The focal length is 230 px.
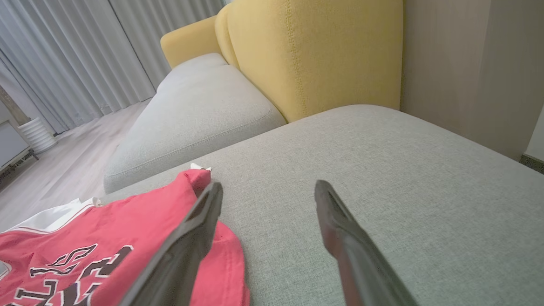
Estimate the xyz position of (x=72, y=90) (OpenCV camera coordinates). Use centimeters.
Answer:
(-290.5, -92.1, 323.7)

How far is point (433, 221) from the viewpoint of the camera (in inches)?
8.44

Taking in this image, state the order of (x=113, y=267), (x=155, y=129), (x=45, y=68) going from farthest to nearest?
(x=45, y=68)
(x=155, y=129)
(x=113, y=267)

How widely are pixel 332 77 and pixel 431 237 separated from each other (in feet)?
1.532

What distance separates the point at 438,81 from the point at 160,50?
3.718 m

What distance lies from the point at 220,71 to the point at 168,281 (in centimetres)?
138.5

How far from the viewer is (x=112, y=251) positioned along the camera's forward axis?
26.4 cm

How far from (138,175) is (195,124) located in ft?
0.711

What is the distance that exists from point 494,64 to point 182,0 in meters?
3.751

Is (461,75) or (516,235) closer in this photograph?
(516,235)

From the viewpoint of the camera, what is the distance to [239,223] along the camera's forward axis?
0.872 ft

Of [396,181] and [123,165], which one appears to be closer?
[396,181]

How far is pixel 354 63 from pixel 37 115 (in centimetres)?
425.8

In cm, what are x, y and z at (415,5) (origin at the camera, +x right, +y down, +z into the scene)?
(32.9, -33.9, 54.6)

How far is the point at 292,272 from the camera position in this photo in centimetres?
20.3

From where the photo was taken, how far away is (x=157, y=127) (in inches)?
29.33

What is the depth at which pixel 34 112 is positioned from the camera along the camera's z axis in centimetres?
300.8

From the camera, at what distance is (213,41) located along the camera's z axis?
2.650m

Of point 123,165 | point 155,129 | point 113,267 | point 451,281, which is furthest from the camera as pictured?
point 155,129

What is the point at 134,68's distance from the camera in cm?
336.5

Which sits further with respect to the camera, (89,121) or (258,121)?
(89,121)

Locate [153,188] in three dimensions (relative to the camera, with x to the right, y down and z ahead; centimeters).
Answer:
(-20.8, 6.2, 39.3)

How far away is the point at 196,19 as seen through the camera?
3.359m
